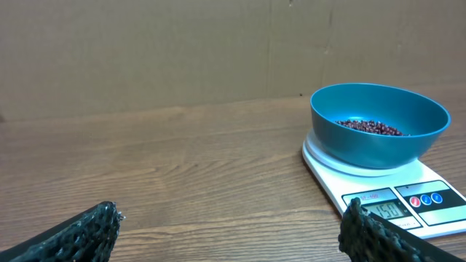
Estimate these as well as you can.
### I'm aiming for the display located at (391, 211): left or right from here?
From what I can see, right.

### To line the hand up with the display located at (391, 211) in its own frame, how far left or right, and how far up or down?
Move 18.4 cm right and 13.2 cm down.

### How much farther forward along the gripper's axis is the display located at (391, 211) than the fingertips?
Still 13.5 cm.

